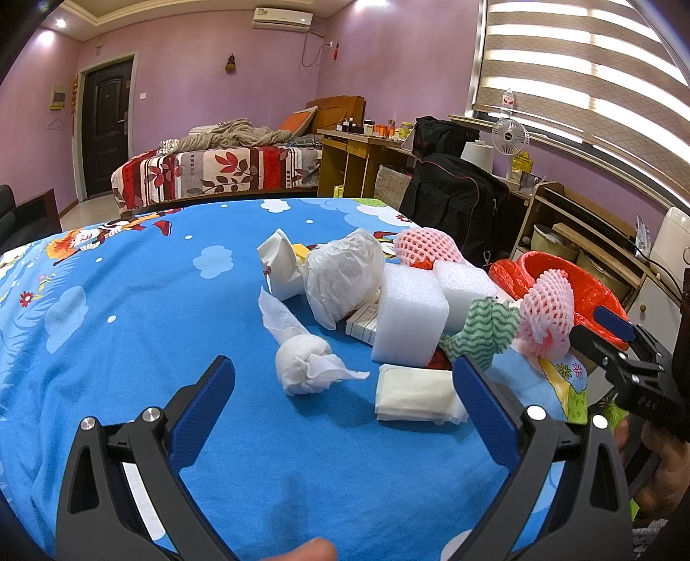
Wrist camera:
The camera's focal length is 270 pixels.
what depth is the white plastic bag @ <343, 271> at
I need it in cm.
It's about 22.3 cm away.
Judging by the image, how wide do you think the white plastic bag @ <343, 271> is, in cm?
8.2 cm, roughly.
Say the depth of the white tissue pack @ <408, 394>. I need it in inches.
The white tissue pack @ <408, 394> sits about 6.6 in away.
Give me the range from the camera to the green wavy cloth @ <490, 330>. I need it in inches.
I'd estimate 7.1 in.
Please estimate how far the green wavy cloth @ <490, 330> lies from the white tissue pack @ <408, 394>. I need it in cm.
8.1 cm
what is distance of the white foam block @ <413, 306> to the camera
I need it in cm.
It's 19.3 cm away.
